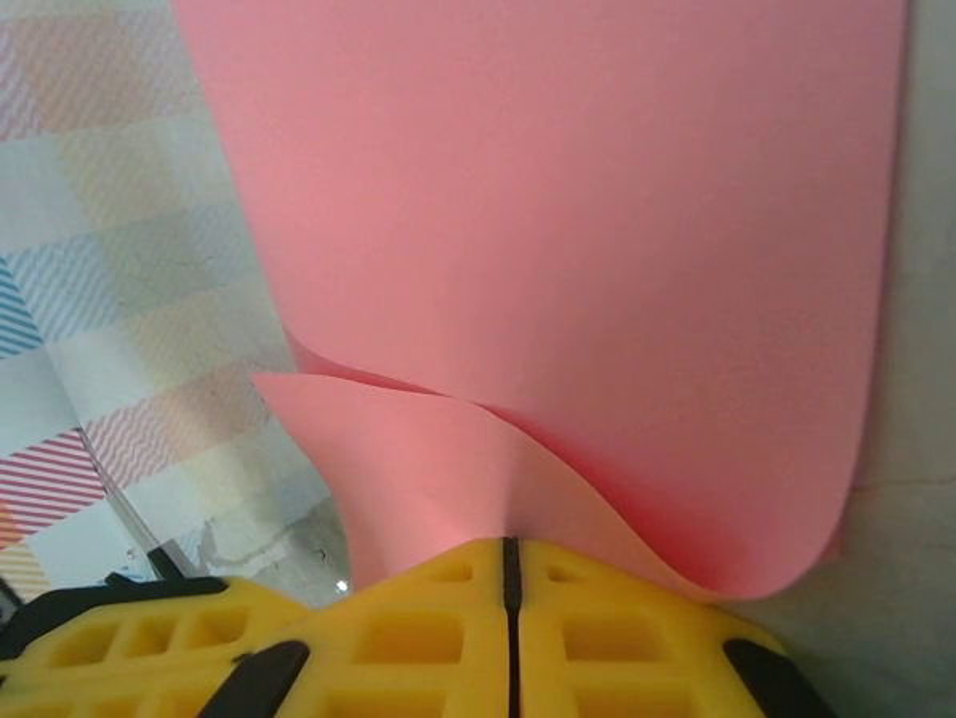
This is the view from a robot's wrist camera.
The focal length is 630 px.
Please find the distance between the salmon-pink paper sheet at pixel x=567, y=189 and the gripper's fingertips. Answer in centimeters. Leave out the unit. 5.9
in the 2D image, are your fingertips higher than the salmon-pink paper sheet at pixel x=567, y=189 no
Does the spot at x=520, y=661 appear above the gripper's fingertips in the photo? no
